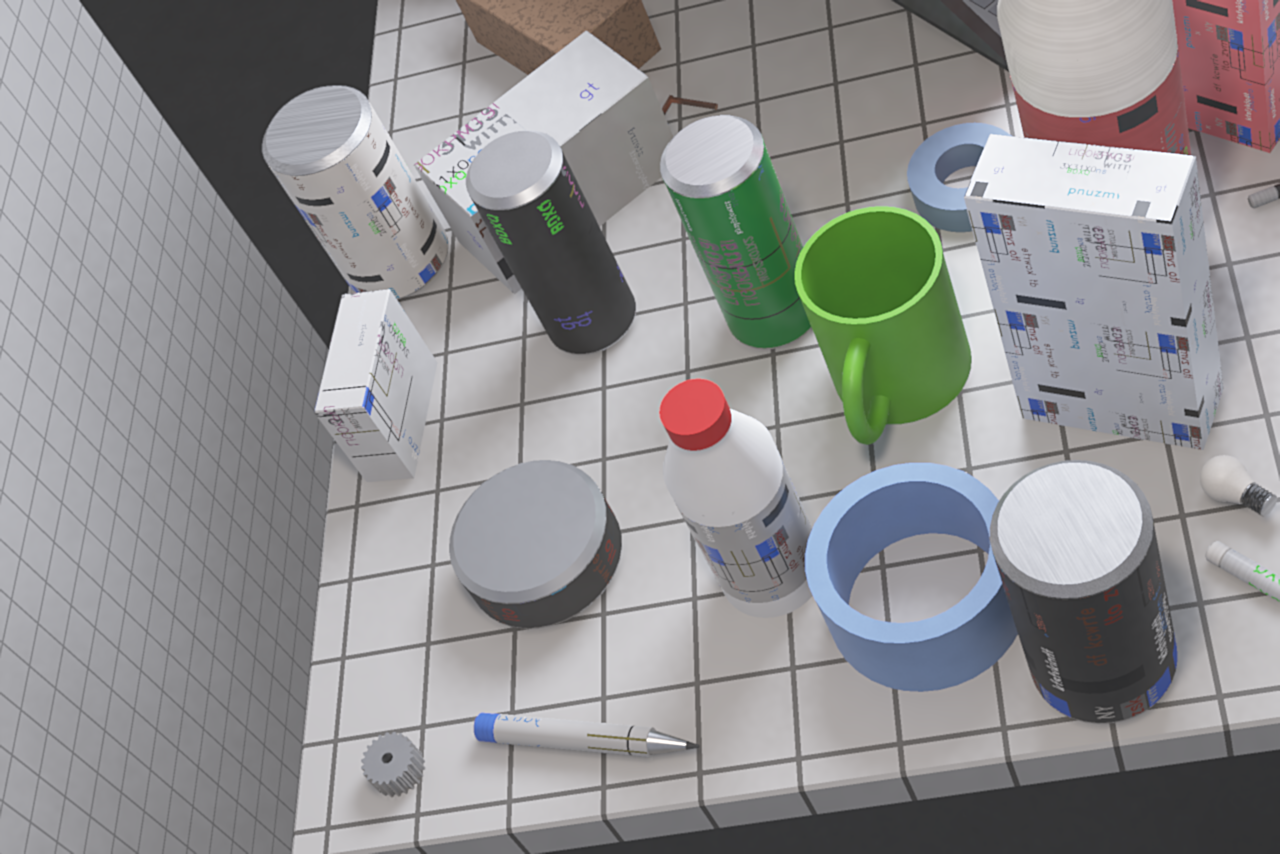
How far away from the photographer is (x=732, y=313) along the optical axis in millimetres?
1033

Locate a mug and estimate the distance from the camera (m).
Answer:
[896,345], 0.949 m

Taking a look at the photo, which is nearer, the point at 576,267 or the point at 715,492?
the point at 715,492

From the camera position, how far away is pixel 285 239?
264.0 cm

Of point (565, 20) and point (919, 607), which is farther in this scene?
point (565, 20)

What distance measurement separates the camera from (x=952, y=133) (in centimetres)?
107.7

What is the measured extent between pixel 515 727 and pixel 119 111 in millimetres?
943

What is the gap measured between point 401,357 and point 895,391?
0.911ft

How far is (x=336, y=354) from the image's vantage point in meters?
1.052

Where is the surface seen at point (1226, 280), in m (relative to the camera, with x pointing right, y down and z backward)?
(0.297, -0.074, -0.990)

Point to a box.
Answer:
(376, 386)

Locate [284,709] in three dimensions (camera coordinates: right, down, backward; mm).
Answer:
(-326, 259, -1793)

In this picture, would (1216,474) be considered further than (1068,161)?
Yes

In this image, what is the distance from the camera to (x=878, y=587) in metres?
0.950

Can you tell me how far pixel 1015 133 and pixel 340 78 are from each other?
1855 mm

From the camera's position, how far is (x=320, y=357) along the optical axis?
79.86 inches

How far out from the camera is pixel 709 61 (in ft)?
3.926

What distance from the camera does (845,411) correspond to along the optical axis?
94.1cm

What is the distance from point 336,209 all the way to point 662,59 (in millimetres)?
243
